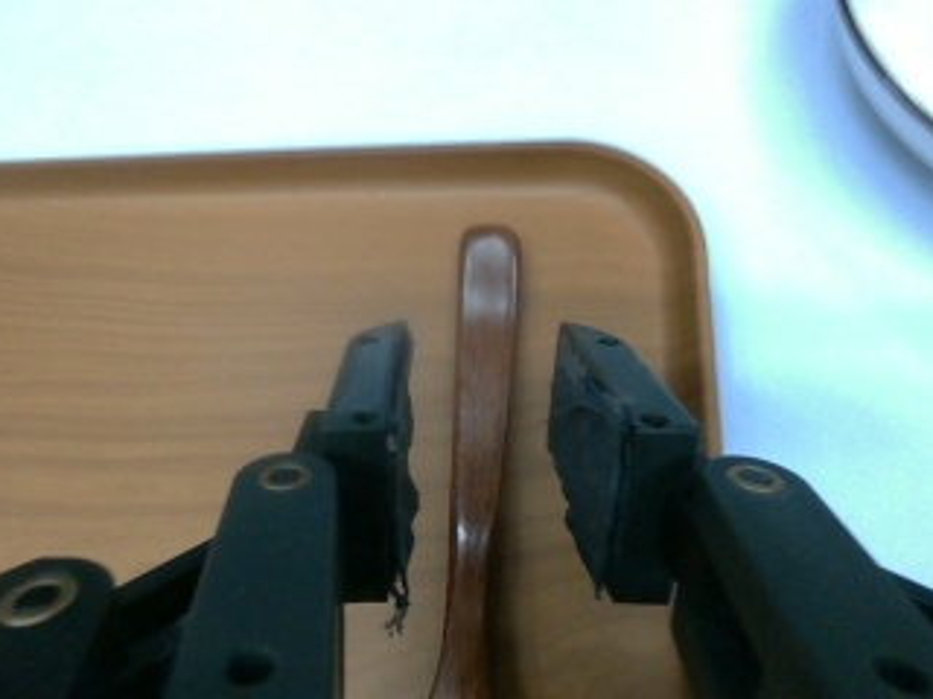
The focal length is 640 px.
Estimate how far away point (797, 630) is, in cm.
5.0
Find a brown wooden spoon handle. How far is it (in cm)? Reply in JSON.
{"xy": [491, 243], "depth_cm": 16.7}
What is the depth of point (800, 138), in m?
0.173
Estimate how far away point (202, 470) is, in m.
0.160
